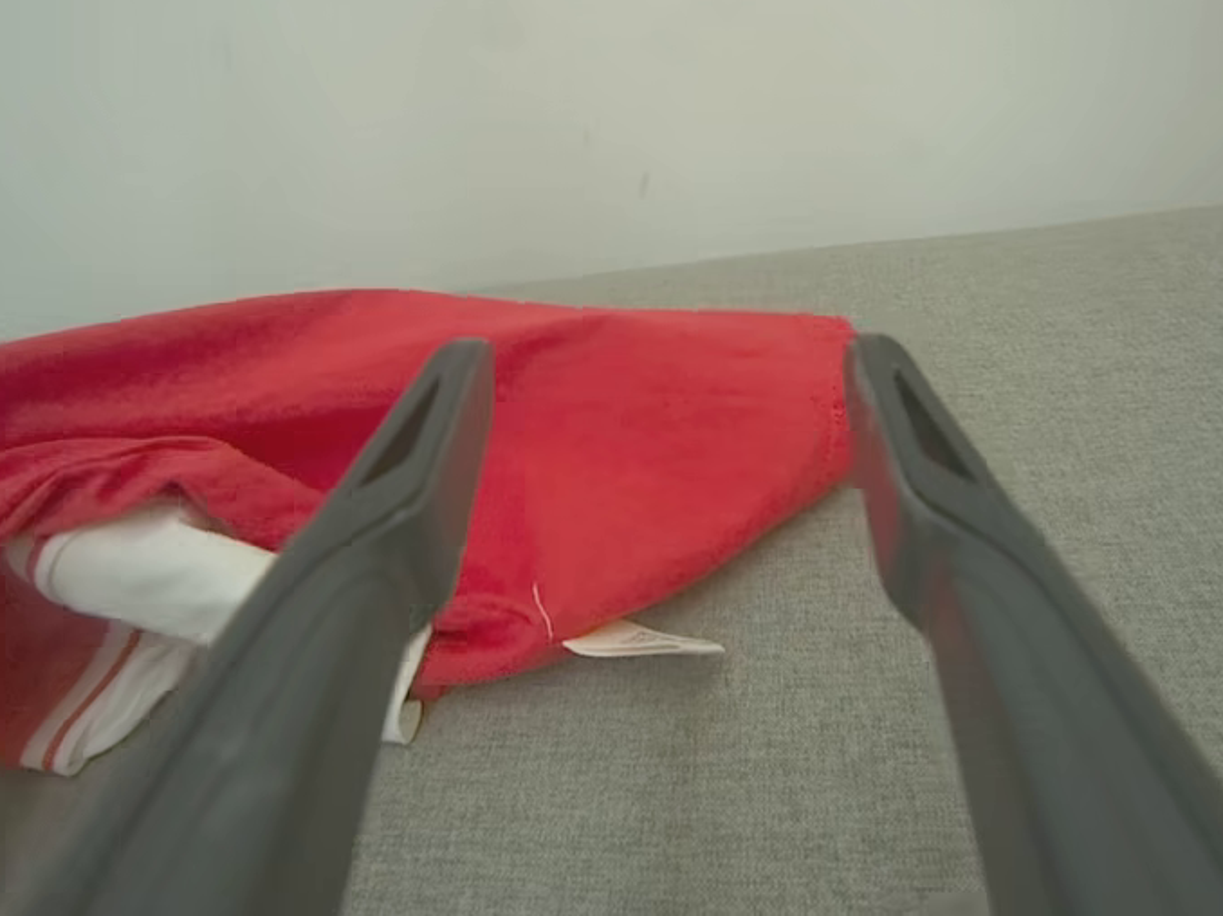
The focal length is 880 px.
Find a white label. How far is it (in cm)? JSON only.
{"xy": [621, 639], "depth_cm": 23.0}
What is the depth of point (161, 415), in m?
0.24
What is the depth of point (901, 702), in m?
0.21
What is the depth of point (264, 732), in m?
0.06
